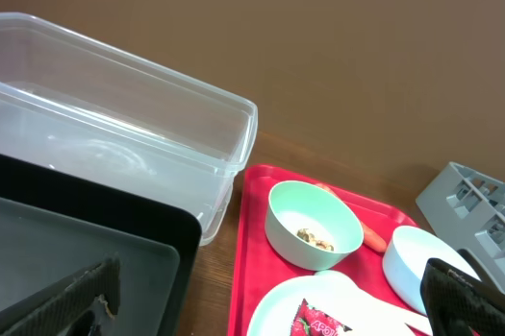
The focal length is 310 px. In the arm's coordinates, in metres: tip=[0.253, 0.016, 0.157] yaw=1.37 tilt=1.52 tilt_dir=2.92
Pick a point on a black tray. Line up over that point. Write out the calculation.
Black tray: at (51, 221)
Where the gripper would land: below the image
Error right in the image ~ -0.142 m
Error up in the image ~ 0.148 m
Image right, in the arm's axes = (cos(yaw), sin(yaw)) = (cos(1.37), sin(1.37)) = (0.199, 0.980)
Image up, in the arm's axes = (-sin(yaw), cos(yaw)) = (-0.980, 0.199)
Move = error right * image right + error up * image up = -0.142 * (0.199, 0.980) + 0.148 * (-0.980, 0.199) = (-0.173, -0.110) m
Target = tip + move = (0.253, 0.016) + (-0.173, -0.110) = (0.080, -0.094) m
Length of the move = sqrt((-0.173)**2 + (-0.110)**2) = 0.205 m
Lined up already (within 0.02 m)? 0.205 >= 0.02, so no
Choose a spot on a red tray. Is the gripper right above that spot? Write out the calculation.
Red tray: at (263, 269)
Where the gripper would land: below the image
Error right in the image ~ 0.060 m
Error up in the image ~ 0.162 m
Image right, in the arm's axes = (cos(yaw), sin(yaw)) = (cos(1.37), sin(1.37)) = (0.199, 0.980)
Image up, in the arm's axes = (-sin(yaw), cos(yaw)) = (-0.980, 0.199)
Move = error right * image right + error up * image up = 0.060 * (0.199, 0.980) + 0.162 * (-0.980, 0.199) = (-0.147, 0.091) m
Target = tip + move = (0.253, 0.016) + (-0.147, 0.091) = (0.106, 0.107) m
Length of the move = sqrt((-0.147)**2 + 0.091**2) = 0.173 m
Lined up (within 0.02 m)? 0.173 >= 0.02, so no
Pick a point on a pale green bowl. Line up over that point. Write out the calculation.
Pale green bowl: at (305, 206)
Where the gripper would land: below the image
Error right in the image ~ 0.109 m
Error up in the image ~ 0.269 m
Image right, in the arm's axes = (cos(yaw), sin(yaw)) = (cos(1.37), sin(1.37)) = (0.199, 0.980)
Image up, in the arm's axes = (-sin(yaw), cos(yaw)) = (-0.980, 0.199)
Move = error right * image right + error up * image up = 0.109 * (0.199, 0.980) + 0.269 * (-0.980, 0.199) = (-0.242, 0.160) m
Target = tip + move = (0.253, 0.016) + (-0.242, 0.160) = (0.011, 0.176) m
Length of the move = sqrt((-0.242)**2 + 0.160**2) = 0.290 m
Lined up already (within 0.02 m)? 0.290 >= 0.02, so no
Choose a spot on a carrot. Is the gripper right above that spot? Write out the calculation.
Carrot: at (373, 240)
Where the gripper would land: below the image
Error right in the image ~ 0.211 m
Error up in the image ~ 0.249 m
Image right, in the arm's axes = (cos(yaw), sin(yaw)) = (cos(1.37), sin(1.37)) = (0.199, 0.980)
Image up, in the arm's axes = (-sin(yaw), cos(yaw)) = (-0.980, 0.199)
Move = error right * image right + error up * image up = 0.211 * (0.199, 0.980) + 0.249 * (-0.980, 0.199) = (-0.202, 0.256) m
Target = tip + move = (0.253, 0.016) + (-0.202, 0.256) = (0.051, 0.272) m
Length of the move = sqrt((-0.202)**2 + 0.256**2) = 0.326 m
Lined up (within 0.02 m)? 0.326 >= 0.02, so no
